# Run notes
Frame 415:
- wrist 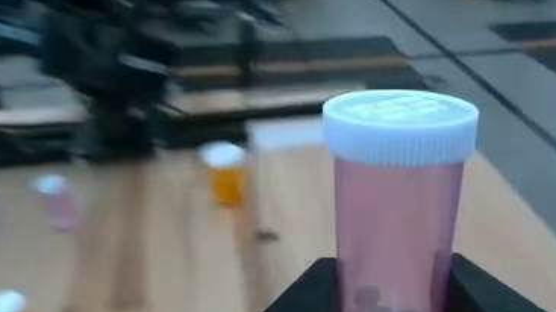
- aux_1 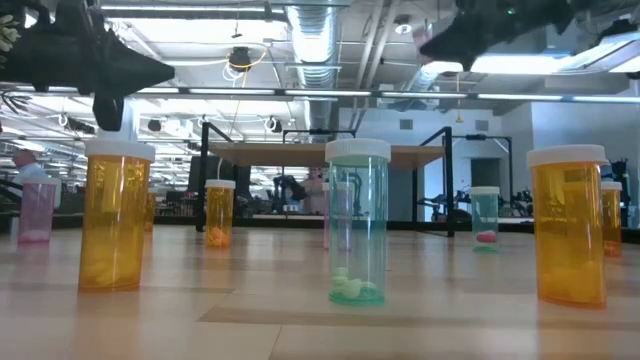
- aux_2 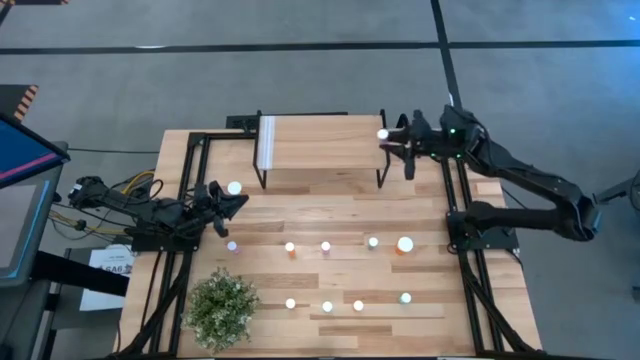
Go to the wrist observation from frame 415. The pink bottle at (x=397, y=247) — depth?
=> 8.9 centimetres.
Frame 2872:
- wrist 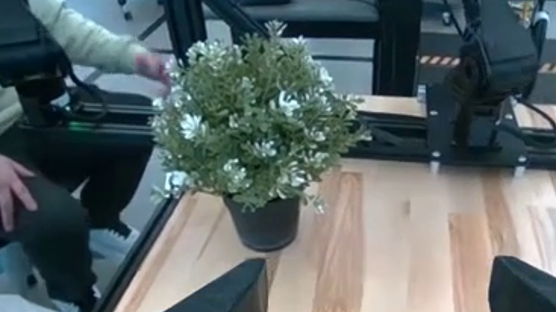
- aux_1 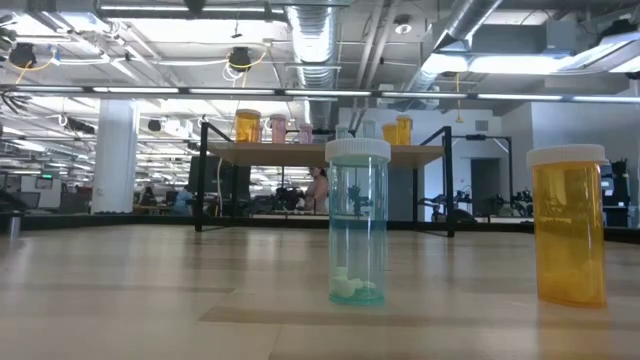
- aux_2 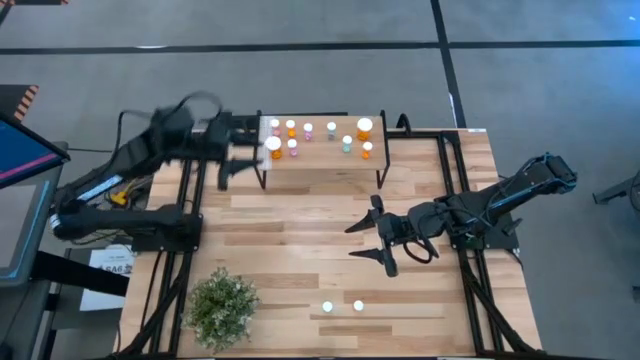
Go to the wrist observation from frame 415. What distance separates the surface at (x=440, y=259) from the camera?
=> Close to 9.2 centimetres.
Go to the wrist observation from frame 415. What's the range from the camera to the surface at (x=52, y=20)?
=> Estimated at 46.9 centimetres.
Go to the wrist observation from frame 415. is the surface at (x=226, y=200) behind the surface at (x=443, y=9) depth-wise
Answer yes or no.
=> no
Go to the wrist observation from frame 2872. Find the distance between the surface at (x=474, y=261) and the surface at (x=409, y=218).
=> About 9.0 centimetres, straight-line.
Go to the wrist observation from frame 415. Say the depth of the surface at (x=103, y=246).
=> Somewhere near 56.8 centimetres.
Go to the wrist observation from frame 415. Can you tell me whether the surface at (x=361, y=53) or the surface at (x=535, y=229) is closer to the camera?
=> It looks like the surface at (x=535, y=229) is nearer.
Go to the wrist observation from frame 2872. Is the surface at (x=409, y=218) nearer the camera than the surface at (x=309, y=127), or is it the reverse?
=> the surface at (x=309, y=127)
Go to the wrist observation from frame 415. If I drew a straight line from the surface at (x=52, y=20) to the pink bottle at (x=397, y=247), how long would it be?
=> 46.0 centimetres or so.
